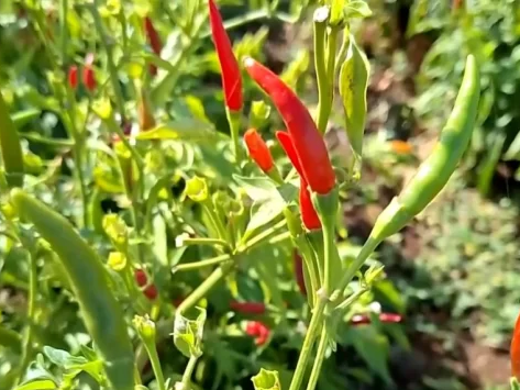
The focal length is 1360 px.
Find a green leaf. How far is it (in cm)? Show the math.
Position in the image: (180, 131)
Opposite edges: (135, 136), (213, 129)
Size in pixels = √((213 − 135)² + (136 − 129)²) = 78 px
Physical size ≈ 2.6 cm
Distance = focal length × physical size / size in pixels = 1360 × 2.6 / 78 = 45.3 cm
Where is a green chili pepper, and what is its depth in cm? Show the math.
Position in the image: (438, 160)
Opposite edges: (383, 240), (477, 66)
Size in pixels = √((477 − 383)² + (240 − 66)²) = 198 px
Physical size ≈ 4.8 cm
Distance = focal length × physical size / size in pixels = 1360 × 4.8 / 198 = 33.0 cm
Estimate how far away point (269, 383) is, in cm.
34.8
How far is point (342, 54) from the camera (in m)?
0.351
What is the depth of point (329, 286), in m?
0.340
